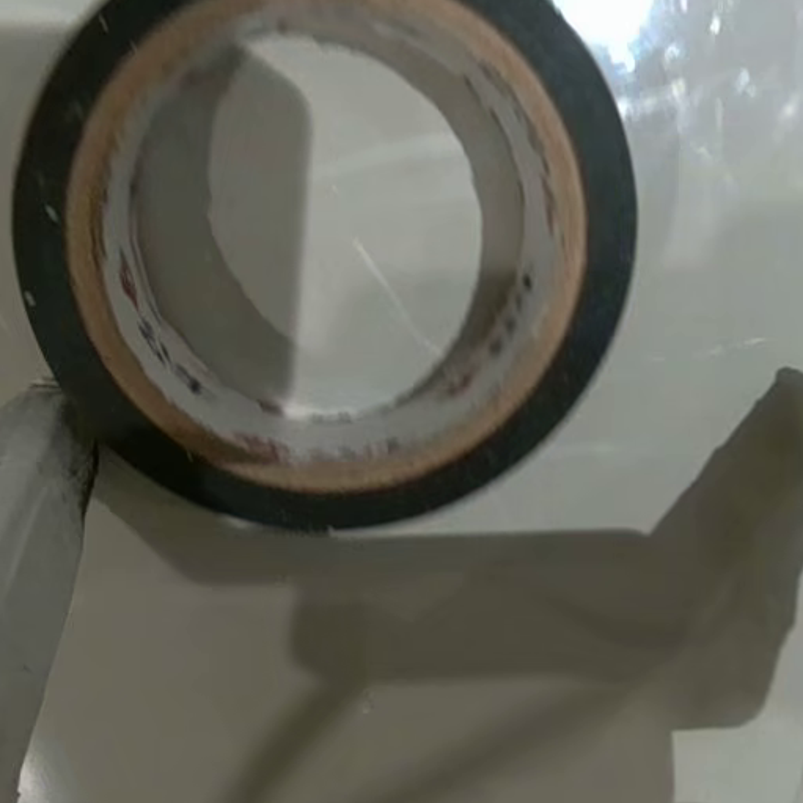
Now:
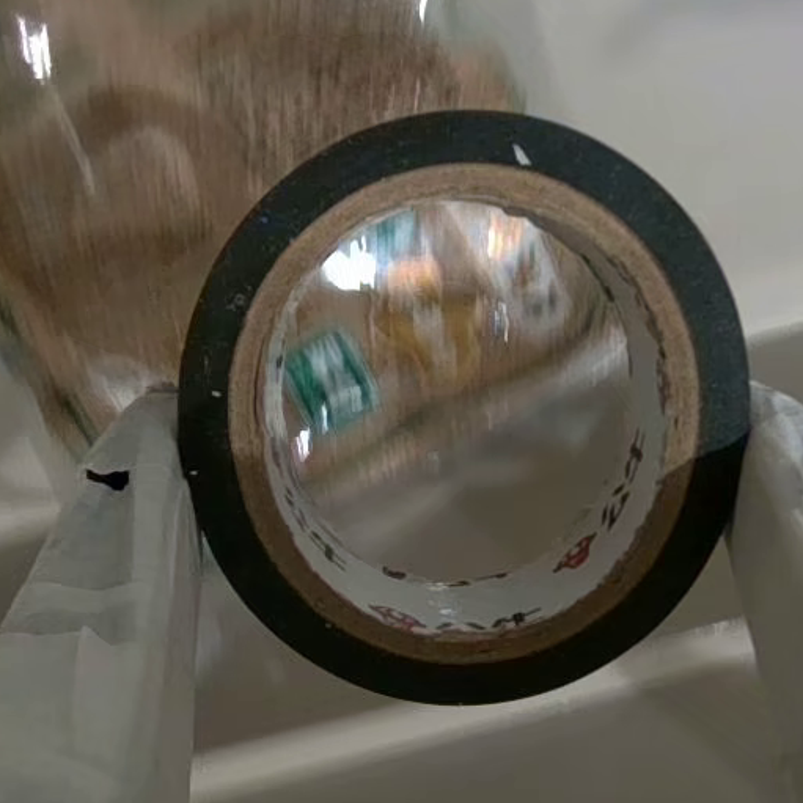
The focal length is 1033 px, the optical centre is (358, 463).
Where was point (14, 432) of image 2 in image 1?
out of view
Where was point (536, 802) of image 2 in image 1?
out of view
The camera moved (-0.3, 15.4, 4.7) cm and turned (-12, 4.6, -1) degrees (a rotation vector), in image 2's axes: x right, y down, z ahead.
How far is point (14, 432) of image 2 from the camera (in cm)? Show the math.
Match in image 1: out of view, so can't triangulate
Estimated depth ≈ 40.9 cm
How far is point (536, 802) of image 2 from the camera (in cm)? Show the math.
Match in image 1: out of view, so can't triangulate
Estimated depth ≈ 28.6 cm
